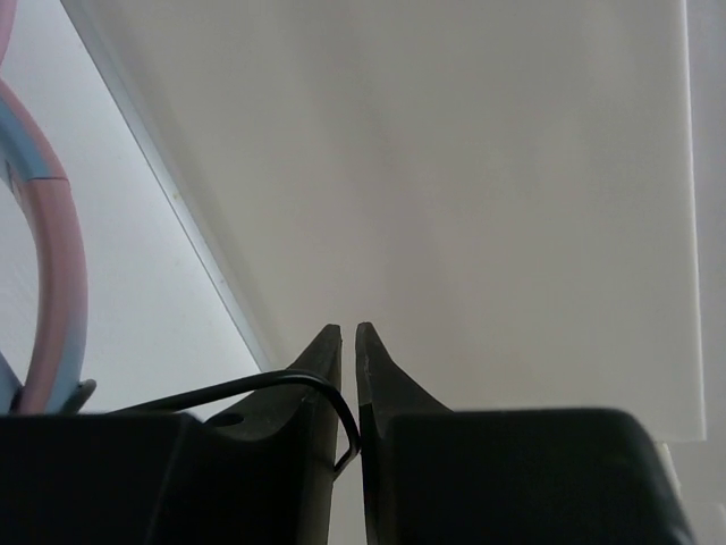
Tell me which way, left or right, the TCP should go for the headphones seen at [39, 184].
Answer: left
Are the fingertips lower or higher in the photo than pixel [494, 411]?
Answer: higher
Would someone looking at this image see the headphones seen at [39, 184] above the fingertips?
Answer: yes
